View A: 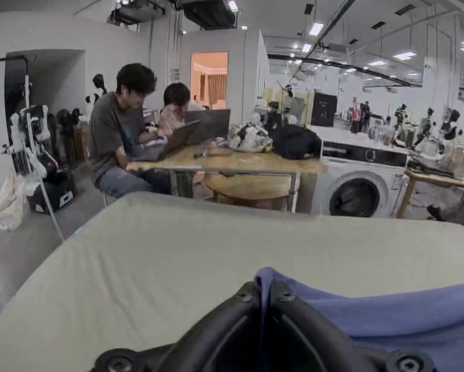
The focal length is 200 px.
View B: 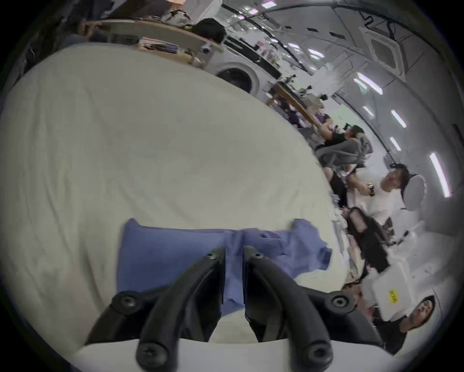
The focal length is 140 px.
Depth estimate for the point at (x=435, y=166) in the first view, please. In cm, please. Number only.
91.4
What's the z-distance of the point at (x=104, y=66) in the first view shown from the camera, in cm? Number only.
356.3
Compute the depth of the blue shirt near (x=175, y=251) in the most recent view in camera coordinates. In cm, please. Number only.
14.7
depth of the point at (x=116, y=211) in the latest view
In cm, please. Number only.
12.7
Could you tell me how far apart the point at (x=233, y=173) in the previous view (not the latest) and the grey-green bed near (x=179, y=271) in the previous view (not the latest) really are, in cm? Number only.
113.1
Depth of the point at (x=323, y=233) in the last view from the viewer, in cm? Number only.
41.1
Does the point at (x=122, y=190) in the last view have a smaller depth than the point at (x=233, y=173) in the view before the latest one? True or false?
True.
